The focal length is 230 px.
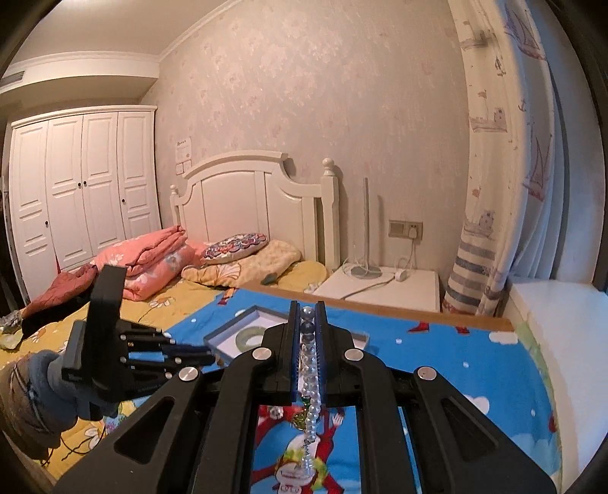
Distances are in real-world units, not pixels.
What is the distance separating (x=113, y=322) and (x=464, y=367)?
505 mm

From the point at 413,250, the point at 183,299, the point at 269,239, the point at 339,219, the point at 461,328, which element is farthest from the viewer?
the point at 269,239

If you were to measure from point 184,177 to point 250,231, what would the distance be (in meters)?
0.802

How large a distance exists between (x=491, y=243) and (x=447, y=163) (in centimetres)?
47.6

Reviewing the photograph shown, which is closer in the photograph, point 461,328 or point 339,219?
point 461,328

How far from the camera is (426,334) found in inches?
16.86

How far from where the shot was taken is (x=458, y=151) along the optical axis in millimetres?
852

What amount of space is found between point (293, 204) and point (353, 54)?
0.954 meters

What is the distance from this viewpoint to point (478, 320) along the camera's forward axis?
0.435 meters

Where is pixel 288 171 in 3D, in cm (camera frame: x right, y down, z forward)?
(-9.7, -46.5, 131.4)

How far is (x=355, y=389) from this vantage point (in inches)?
2.55

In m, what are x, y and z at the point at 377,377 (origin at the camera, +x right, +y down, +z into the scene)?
(0.023, 0.040, 0.065)

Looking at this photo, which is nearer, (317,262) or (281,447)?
(281,447)

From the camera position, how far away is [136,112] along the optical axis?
1.643m

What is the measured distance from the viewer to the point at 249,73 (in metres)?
1.234

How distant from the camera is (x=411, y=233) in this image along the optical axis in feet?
3.550

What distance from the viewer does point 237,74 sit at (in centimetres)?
128.0

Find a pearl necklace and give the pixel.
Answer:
(311, 380)
